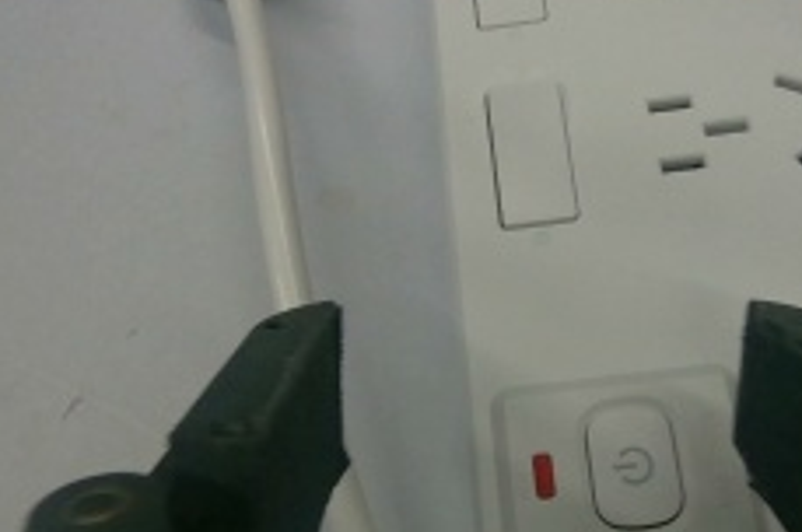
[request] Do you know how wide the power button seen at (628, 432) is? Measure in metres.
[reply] 0.013 m
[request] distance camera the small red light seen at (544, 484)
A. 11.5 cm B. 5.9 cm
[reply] A
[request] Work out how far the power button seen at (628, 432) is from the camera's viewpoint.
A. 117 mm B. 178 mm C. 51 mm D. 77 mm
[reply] A
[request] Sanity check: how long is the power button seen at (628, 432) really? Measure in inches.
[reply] 0.7 in
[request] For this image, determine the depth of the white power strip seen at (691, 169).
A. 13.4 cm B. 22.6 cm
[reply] A
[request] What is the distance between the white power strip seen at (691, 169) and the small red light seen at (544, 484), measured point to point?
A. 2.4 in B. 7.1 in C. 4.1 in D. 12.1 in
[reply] A
